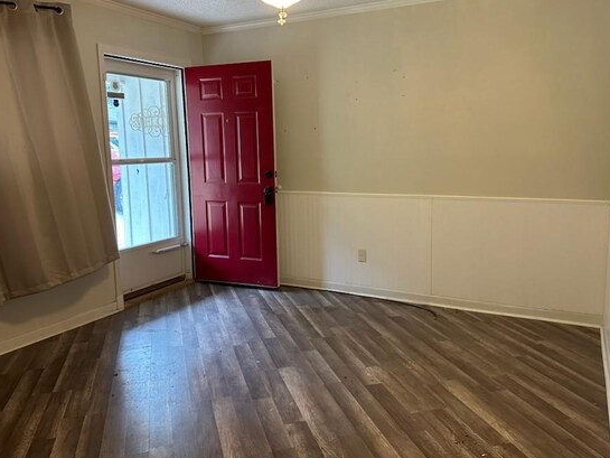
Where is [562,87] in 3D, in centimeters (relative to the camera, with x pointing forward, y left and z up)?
(337, -179, 98)

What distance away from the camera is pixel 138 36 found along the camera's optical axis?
4.07 m

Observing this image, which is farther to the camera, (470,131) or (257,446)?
(470,131)

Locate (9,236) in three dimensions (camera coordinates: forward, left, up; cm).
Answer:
(302, 181, -5)

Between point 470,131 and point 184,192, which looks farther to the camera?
point 184,192

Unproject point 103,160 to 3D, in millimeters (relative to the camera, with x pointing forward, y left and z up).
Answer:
(3824, 1568, 533)

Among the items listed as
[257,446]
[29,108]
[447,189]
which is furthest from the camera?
[447,189]

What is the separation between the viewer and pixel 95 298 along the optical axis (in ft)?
12.6

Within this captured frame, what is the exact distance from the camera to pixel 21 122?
3.09 m

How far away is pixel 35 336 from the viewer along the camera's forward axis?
3.43 metres

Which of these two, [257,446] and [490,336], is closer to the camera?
[257,446]

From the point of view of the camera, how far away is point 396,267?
4.12m

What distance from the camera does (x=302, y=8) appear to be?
401cm

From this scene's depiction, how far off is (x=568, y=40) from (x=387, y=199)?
1707mm

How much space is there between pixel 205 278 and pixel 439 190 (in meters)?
2.36

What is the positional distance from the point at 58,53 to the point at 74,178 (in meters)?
0.85

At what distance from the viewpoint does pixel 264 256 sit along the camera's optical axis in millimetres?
4462

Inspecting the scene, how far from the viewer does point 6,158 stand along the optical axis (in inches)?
118

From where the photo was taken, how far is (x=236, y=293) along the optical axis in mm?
4420

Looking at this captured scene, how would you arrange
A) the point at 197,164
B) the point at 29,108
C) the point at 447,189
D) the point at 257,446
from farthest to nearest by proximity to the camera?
1. the point at 197,164
2. the point at 447,189
3. the point at 29,108
4. the point at 257,446

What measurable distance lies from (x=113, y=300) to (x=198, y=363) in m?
1.34

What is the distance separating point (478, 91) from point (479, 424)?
2392 mm

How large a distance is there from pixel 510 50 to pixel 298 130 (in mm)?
1827
